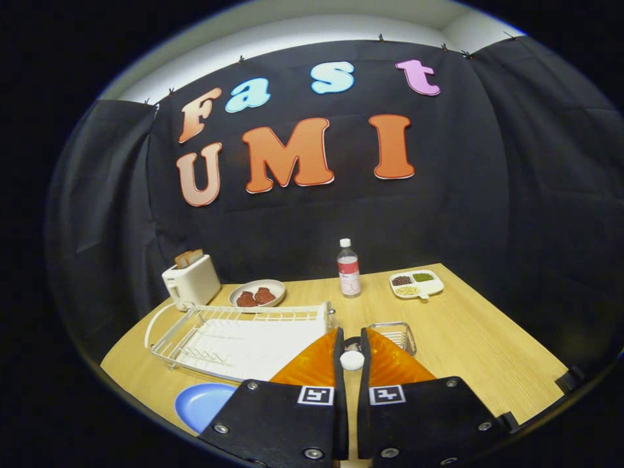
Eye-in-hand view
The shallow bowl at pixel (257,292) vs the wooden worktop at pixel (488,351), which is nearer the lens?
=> wooden worktop
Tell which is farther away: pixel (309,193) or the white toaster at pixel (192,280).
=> pixel (309,193)
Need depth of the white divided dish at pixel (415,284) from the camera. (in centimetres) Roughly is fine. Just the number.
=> 52
